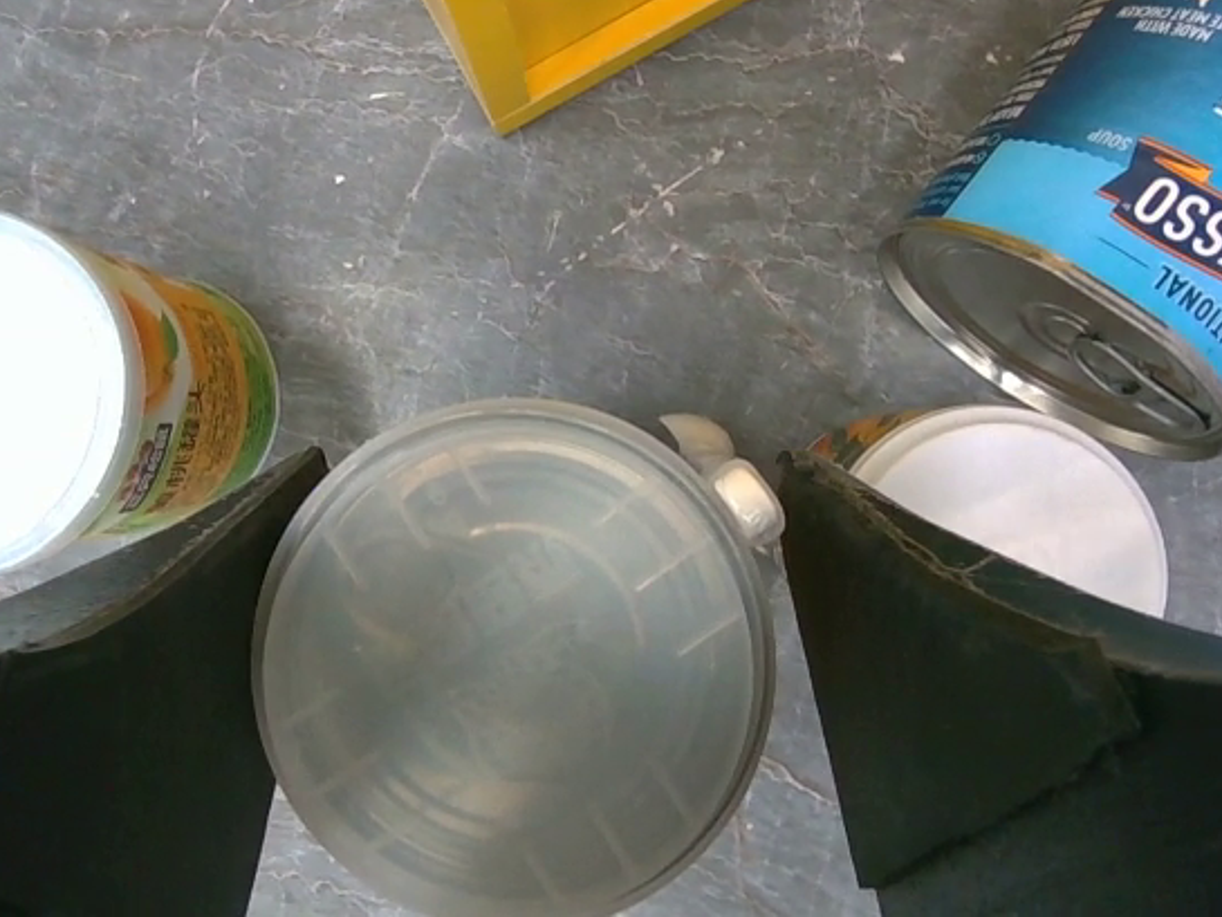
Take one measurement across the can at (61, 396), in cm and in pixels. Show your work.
Physical span ≈ 6.3 cm
Opposite edges: (61, 236), (61, 548)
Apparent span = 548 − 236 = 312 px
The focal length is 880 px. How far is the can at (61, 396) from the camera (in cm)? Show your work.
Depth = focal length × physical span ÷ apparent span = 880 × 6.3 ÷ 312 = 17.8 cm
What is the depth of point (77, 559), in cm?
25.7
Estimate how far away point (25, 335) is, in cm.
17.2
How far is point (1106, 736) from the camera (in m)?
0.062
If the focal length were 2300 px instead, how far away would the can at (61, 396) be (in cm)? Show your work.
Depth = focal length × physical span ÷ apparent span = 2300 × 6.3 ÷ 312 = 46.4 cm
